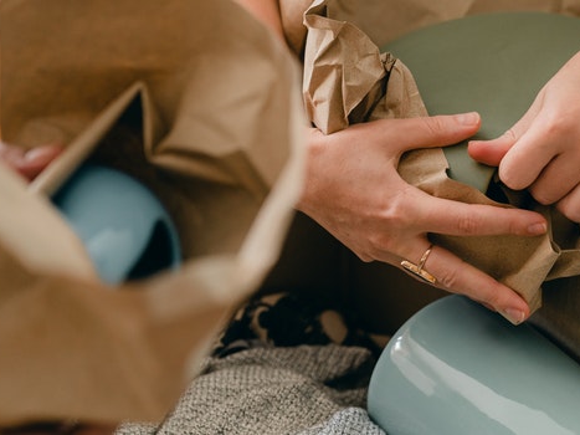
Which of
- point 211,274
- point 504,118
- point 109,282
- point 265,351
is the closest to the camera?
point 211,274

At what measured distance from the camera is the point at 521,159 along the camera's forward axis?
53 cm

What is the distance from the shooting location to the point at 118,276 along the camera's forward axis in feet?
1.08

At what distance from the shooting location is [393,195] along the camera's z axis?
579mm

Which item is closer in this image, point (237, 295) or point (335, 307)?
point (237, 295)

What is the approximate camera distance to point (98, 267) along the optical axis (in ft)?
1.06

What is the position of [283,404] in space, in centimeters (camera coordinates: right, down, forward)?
(-1, 16, 68)

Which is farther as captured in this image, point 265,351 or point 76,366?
point 265,351

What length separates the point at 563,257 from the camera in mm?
580

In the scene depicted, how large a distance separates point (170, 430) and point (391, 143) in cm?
28

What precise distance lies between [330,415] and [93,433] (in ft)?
1.19

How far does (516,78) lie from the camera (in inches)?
23.5

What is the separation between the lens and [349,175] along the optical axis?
0.60 metres

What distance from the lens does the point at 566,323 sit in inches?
26.1

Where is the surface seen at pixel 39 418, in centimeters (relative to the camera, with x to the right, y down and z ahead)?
(-9, 7, 30)

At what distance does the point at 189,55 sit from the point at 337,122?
24 cm

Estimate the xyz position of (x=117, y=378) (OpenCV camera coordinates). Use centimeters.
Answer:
(-6, 5, 28)

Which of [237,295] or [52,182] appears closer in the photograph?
[237,295]

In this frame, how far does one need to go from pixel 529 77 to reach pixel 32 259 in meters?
0.44

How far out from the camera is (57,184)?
37 centimetres

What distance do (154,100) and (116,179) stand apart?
0.04 metres

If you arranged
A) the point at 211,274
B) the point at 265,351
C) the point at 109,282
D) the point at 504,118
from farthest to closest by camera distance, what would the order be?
the point at 265,351 > the point at 504,118 > the point at 109,282 > the point at 211,274

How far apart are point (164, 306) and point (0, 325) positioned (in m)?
0.07
